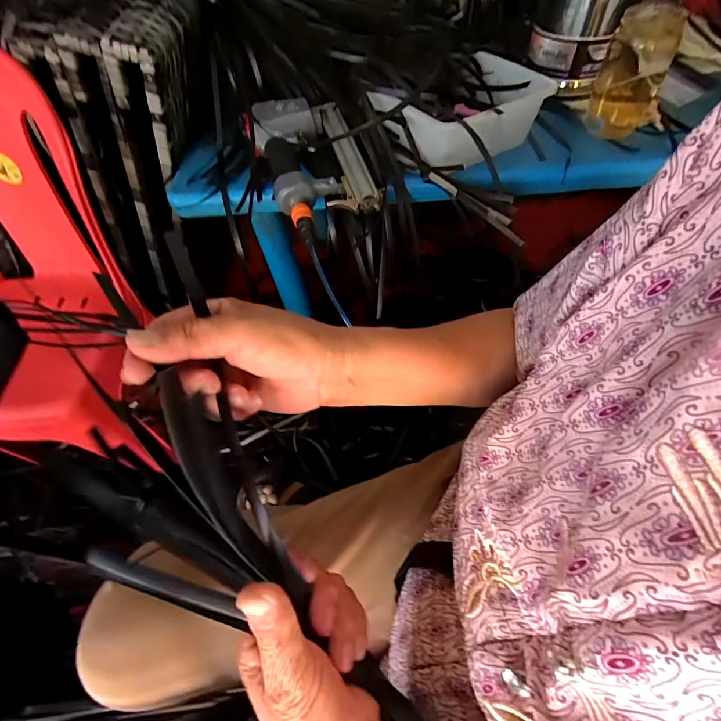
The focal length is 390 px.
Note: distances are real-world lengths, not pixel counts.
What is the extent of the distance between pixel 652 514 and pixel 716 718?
0.061 m

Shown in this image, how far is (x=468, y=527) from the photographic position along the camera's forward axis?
0.259 meters

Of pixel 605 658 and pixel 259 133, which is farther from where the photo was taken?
pixel 259 133

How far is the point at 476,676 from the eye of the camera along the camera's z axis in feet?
0.732

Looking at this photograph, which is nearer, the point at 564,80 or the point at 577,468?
the point at 577,468

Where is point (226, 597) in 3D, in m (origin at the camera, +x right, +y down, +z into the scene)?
(-0.076, 0.135, 0.222)

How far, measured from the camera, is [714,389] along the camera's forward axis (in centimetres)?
13.9

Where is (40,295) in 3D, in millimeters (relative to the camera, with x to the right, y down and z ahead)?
(-641, -130, 782)

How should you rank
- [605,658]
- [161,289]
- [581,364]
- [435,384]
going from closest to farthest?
[605,658] < [581,364] < [435,384] < [161,289]

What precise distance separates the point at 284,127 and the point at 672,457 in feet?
2.089

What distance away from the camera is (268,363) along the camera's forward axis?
240 millimetres

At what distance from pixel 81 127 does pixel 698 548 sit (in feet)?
2.734

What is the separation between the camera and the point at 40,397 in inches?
25.39

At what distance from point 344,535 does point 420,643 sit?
4.25 inches

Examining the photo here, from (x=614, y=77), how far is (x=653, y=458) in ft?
2.030

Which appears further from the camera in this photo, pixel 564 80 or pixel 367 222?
pixel 564 80

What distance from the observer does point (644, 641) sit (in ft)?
0.442

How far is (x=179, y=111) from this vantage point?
0.593 m

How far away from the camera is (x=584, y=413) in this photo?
0.205 meters

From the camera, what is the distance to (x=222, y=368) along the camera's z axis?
0.238 meters

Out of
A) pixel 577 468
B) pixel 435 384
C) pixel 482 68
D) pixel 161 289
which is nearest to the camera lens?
pixel 577 468

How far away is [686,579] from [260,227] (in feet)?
2.394

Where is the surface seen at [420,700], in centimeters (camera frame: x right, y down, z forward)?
(4.1, 23.6, 27.0)
